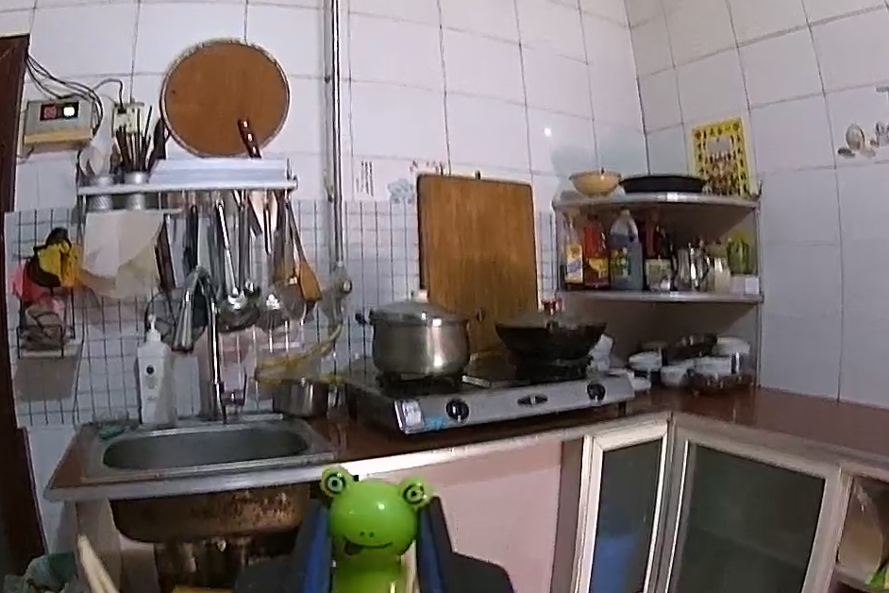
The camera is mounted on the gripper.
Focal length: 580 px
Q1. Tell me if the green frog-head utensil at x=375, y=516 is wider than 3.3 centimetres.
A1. No

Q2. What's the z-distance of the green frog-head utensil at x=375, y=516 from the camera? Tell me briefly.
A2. The distance from the camera to the green frog-head utensil at x=375, y=516 is 0.113 metres.

